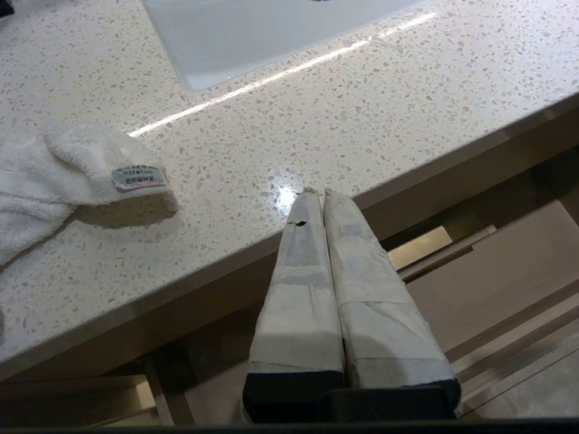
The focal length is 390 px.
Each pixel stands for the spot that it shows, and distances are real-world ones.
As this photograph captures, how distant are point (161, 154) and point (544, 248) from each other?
887 mm

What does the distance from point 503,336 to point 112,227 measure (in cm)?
69.5

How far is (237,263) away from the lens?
26.4 cm

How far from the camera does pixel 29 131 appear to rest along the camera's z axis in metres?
0.279

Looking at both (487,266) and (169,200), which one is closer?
(169,200)

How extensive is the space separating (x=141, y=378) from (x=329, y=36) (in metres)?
0.693

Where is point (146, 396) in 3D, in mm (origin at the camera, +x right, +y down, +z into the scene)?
(-310, 389, 824)

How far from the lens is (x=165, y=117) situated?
0.283 meters

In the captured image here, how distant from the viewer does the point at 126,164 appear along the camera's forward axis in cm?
22.3

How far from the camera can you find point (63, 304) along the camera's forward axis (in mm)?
233

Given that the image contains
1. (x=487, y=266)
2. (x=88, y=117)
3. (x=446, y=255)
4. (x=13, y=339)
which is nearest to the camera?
(x=13, y=339)

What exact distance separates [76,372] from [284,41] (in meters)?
0.427

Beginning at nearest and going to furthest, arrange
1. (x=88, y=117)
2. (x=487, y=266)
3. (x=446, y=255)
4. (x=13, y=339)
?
1. (x=13, y=339)
2. (x=88, y=117)
3. (x=446, y=255)
4. (x=487, y=266)

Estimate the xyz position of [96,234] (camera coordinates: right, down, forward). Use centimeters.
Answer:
(-12.6, 1.2, 25.0)

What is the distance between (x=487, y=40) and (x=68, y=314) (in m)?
0.365

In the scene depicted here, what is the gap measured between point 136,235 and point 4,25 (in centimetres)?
22.7

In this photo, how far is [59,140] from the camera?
0.766 feet

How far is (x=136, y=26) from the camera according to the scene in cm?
31.6

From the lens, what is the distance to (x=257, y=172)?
10.50 inches

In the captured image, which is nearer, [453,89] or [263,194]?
[263,194]

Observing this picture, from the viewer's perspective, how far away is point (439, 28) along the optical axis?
0.316m

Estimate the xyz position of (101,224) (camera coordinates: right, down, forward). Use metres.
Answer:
(-0.123, 0.005, 0.252)

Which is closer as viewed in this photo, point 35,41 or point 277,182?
point 277,182
